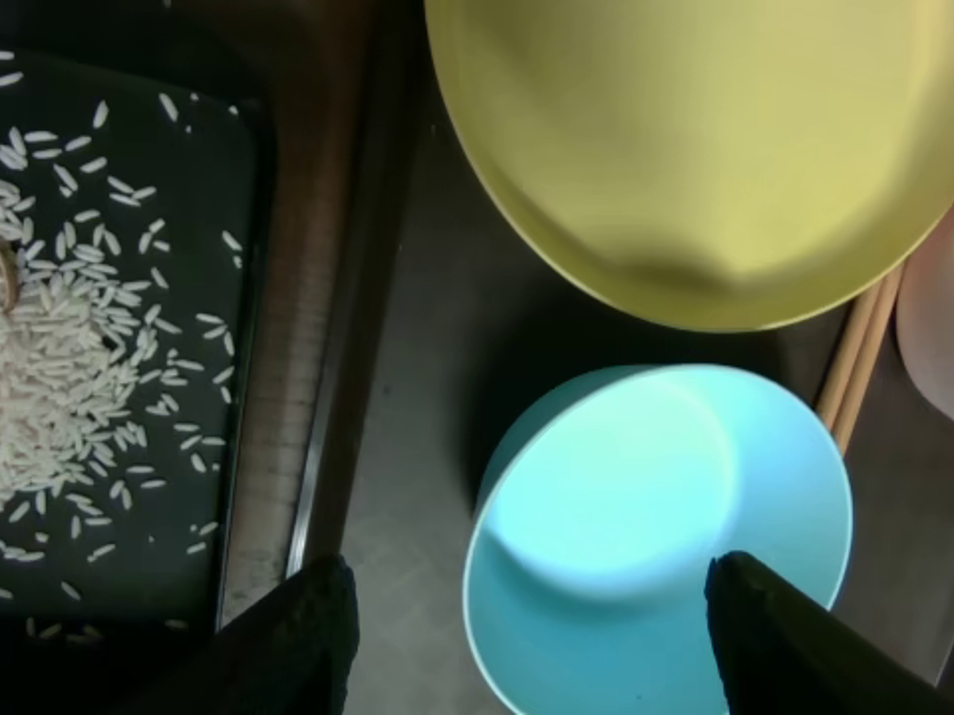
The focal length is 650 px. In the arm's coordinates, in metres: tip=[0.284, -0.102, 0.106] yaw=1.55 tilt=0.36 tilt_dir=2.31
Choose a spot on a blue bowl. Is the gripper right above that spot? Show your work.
Blue bowl: pixel (666, 465)
Going straight down, the gripper lands at: (429, 390)
Offset right in the picture ≈ 0.082 m
Offset up in the picture ≈ -0.031 m
Picture right, in the arm's axes = (cos(yaw), sin(yaw)) = (cos(1.55), sin(1.55)) = (0.021, 1.000)
Picture up, in the arm's axes = (-sin(yaw), cos(yaw)) = (-1.000, 0.021)
Move = offset right * picture right + offset up * picture up = 0.082 * (0.021, 1.000) + (-0.031) * (-1.000, 0.021) = (0.033, 0.081) m
Target = tip + move = (0.284, -0.102) + (0.033, 0.081) = (0.317, -0.021) m
Length of the move = sqrt(0.033^2 + 0.081^2) = 0.087 m
Lined up (within 0.02 m)? 0.087 >= 0.02, so no
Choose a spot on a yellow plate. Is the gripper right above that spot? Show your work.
Yellow plate: pixel (724, 145)
Going straight down, the gripper lands at: (429, 390)
Offset right in the picture ≈ 0.095 m
Offset up in the picture ≈ 0.077 m
Picture right, in the arm's axes = (cos(yaw), sin(yaw)) = (cos(1.55), sin(1.55)) = (0.021, 1.000)
Picture up, in the arm's axes = (-sin(yaw), cos(yaw)) = (-1.000, 0.021)
Move = offset right * picture right + offset up * picture up = 0.095 * (0.021, 1.000) + 0.077 * (-1.000, 0.021) = (-0.075, 0.097) m
Target = tip + move = (0.284, -0.102) + (-0.075, 0.097) = (0.209, -0.005) m
Length of the move = sqrt((-0.075)^2 + 0.097^2) = 0.123 m
Lined up (within 0.02 m)? 0.123 >= 0.02, so no
